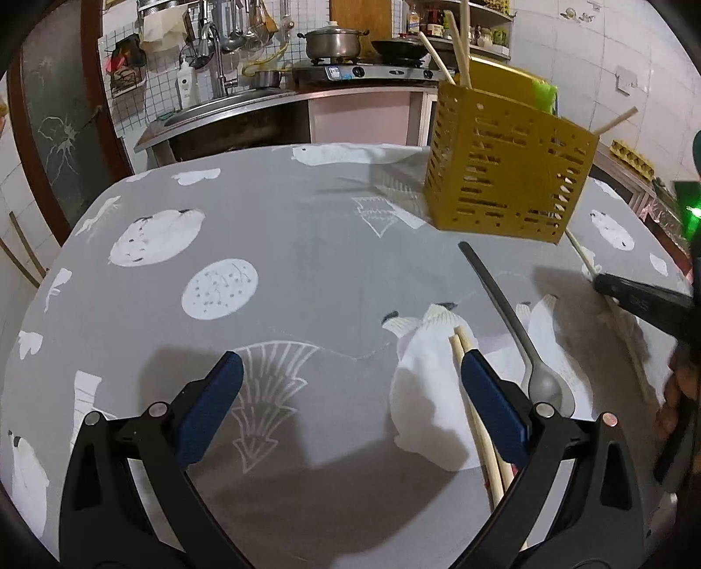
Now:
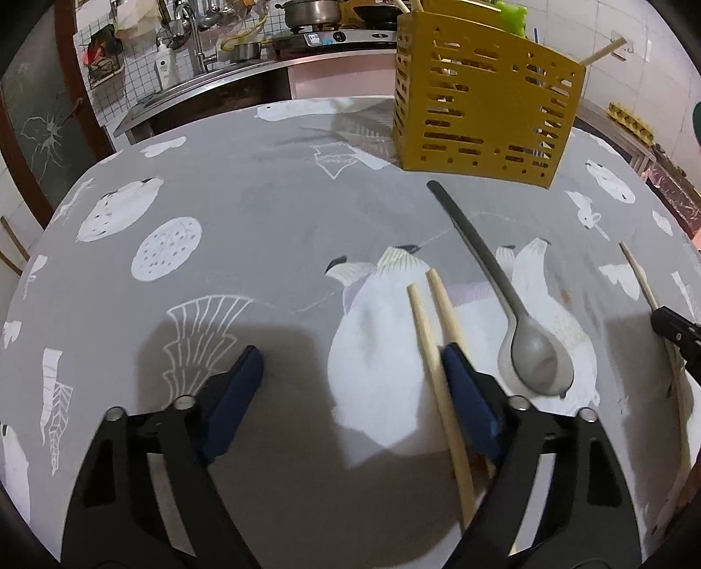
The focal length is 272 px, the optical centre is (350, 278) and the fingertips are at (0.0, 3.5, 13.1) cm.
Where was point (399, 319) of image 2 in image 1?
[443, 365]
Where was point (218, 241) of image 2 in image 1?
[275, 289]
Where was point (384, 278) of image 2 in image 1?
[429, 330]
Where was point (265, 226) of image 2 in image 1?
[321, 279]
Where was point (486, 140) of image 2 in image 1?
[510, 205]
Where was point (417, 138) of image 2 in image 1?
[452, 202]
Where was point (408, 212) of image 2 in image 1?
[445, 272]
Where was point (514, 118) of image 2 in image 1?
[535, 186]
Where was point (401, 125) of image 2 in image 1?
[437, 189]
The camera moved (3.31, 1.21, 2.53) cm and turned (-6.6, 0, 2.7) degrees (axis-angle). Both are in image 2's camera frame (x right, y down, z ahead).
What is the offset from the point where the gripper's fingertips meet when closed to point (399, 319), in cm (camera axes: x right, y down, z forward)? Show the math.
In image 1: (443, 365)
Lens distortion: too large to triangulate
Estimated depth ≈ 12.5 cm
Right of the camera = (x − centre x) × depth ÷ focal length = (399 − 350) × 12.5 ÷ 272 = 2.3 cm
Down from the camera = (y − centre y) × depth ÷ focal length = (319 − 278) × 12.5 ÷ 272 = 1.9 cm
From the fingertips = (right, down, depth) − fingertips = (2.3, 1.9, 12.5) − (0.0, 3.5, 13.1) = (2.3, -1.6, -0.6) cm
Between the fingers? maybe
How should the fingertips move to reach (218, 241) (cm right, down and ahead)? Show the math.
In image 1: (275, 289)
Lens distortion: too large to triangulate
Estimated depth ≈ 15.9 cm
Right of the camera ≈ -8.5 cm
Down from the camera ≈ -2.4 cm
From the fingertips = (right, down, depth) − fingertips = (-8.5, -2.4, 15.9) − (0.0, 3.5, 13.1) = (-8.5, -5.9, 2.8) cm
Between the fingers? no
